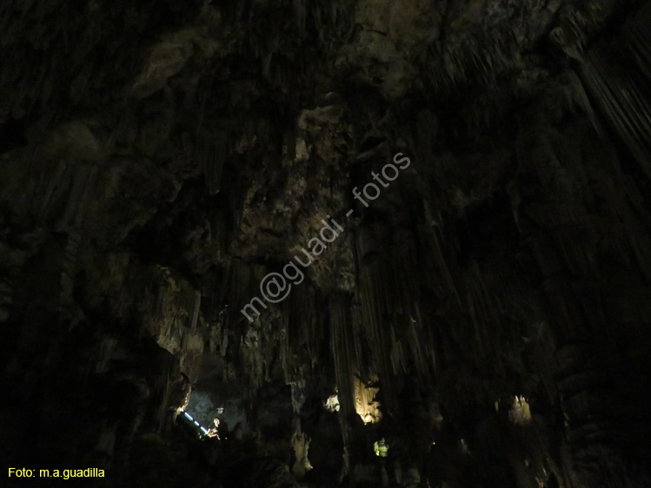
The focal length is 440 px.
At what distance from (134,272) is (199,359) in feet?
15.8

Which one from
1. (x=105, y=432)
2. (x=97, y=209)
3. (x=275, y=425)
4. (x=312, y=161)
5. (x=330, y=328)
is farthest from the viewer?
(x=275, y=425)

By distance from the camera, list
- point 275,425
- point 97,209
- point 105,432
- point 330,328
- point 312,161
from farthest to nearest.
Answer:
point 275,425, point 330,328, point 312,161, point 97,209, point 105,432

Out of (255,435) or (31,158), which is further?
(255,435)

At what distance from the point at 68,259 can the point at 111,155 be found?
1.86m

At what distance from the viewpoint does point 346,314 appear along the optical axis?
11.8 meters

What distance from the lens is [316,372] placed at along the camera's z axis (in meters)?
13.8

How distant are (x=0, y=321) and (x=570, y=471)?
11167 mm

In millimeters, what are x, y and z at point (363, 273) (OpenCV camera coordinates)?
(786, 616, 9062)

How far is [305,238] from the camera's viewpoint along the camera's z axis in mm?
11196

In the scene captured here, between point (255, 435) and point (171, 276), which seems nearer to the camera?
point (171, 276)

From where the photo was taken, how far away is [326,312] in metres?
12.5

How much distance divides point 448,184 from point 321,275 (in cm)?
492

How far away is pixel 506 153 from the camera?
7.70 metres

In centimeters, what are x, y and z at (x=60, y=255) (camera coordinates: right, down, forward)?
(-362, 16, 603)

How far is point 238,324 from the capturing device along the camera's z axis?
1184cm

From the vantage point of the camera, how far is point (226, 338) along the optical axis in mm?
11729

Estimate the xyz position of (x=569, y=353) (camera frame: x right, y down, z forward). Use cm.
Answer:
(310, 139, 559)

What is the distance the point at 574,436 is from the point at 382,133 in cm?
598

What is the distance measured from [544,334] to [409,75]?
195 inches

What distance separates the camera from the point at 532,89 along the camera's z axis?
7.41 metres

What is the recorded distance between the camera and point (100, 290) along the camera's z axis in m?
7.39
